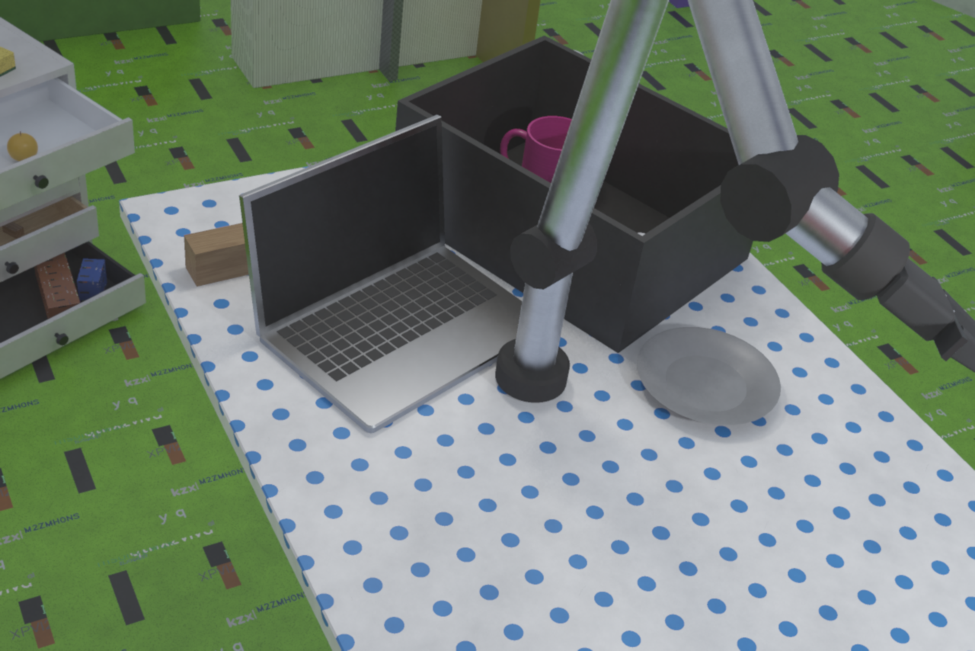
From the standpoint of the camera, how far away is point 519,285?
5.437 feet

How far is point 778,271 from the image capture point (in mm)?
3381

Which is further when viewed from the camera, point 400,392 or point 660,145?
point 660,145

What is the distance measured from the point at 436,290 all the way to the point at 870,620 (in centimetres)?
65.1

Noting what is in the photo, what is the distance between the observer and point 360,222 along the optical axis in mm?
1569

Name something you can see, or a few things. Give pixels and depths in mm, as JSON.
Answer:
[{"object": "plate", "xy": [708, 376], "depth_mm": 1568}]

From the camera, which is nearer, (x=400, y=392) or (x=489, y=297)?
(x=400, y=392)

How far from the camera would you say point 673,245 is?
1550 millimetres

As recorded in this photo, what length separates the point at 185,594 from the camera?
238.2 cm

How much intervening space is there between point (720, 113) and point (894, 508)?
8.904 feet

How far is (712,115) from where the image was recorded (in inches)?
156.65

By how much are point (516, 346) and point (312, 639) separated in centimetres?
106.8

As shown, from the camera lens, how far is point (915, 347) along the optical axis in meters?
3.200

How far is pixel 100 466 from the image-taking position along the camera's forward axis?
2.601 meters

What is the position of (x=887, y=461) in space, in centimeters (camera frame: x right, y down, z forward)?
(46.4, 15.8, 149.3)

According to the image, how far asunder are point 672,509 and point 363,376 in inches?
15.08

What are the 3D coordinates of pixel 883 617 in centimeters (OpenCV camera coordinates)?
(40.6, 29.9, 131.4)

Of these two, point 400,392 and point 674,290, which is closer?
point 400,392
